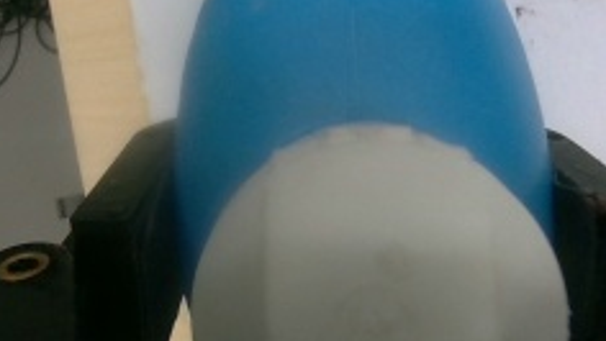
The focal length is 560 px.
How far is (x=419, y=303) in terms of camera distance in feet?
0.19

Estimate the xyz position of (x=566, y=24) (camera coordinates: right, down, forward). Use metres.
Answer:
(0.191, -0.106, 0.400)

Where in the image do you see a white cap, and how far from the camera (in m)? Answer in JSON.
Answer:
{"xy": [381, 285], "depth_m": 0.057}

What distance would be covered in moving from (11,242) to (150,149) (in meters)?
1.43

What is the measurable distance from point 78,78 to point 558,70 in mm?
397

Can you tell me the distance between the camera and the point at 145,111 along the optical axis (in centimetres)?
48.2

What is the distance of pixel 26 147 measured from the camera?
128.5 cm

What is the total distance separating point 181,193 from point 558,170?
59mm

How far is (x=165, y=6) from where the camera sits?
1.472 ft

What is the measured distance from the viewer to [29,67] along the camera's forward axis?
1.25m

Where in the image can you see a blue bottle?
(350, 55)

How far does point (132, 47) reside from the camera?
1.546 ft

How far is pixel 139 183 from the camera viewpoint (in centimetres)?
8.1

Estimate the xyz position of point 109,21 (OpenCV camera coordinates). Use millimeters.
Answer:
(-169, -129, 471)

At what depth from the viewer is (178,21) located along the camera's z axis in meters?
0.45

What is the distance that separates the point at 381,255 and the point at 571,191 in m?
0.04
